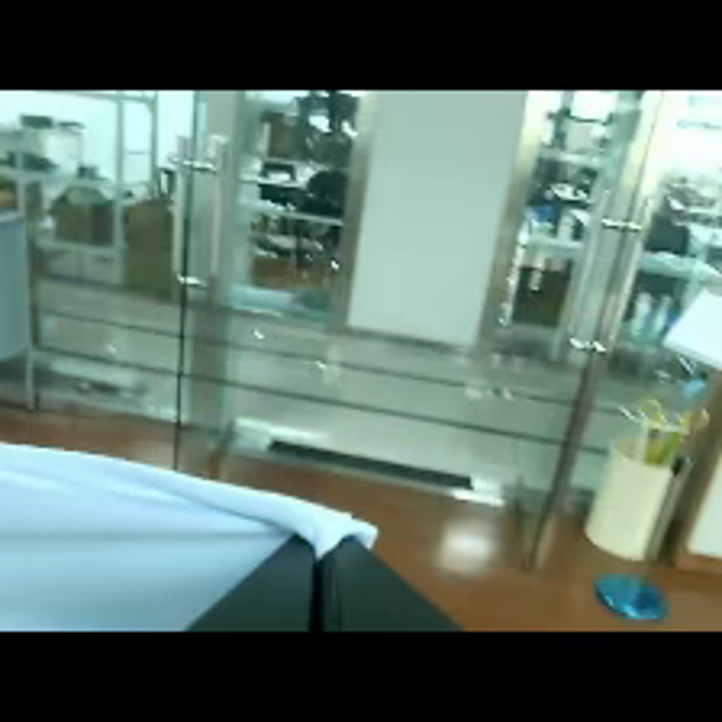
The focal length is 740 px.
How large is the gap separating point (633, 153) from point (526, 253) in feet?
0.879

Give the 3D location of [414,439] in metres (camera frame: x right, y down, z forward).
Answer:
(0.248, 0.095, 1.817)

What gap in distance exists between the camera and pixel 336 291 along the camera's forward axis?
1.680m

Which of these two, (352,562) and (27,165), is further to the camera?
(27,165)

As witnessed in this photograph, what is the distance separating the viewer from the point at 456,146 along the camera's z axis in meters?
1.497

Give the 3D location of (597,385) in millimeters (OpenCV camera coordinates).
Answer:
(619, -36, 1611)

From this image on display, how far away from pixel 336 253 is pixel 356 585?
153.0cm

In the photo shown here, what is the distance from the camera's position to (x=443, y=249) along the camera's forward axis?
1.593 meters

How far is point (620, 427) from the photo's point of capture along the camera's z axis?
1.644 meters

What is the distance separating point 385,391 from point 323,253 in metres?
0.367

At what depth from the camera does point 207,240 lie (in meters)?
1.641

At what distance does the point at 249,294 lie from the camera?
1.710 metres

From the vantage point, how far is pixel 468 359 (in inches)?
66.72

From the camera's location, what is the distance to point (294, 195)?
5.230 feet

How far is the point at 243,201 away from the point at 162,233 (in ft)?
0.638

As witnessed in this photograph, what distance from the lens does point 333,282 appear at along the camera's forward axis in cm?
167.0

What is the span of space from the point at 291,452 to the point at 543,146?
0.917 meters

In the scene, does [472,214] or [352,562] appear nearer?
[352,562]

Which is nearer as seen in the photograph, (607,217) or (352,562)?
(352,562)

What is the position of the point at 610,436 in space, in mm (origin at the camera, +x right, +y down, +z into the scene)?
(667, 79, 1659)

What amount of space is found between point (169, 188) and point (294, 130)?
0.296 meters
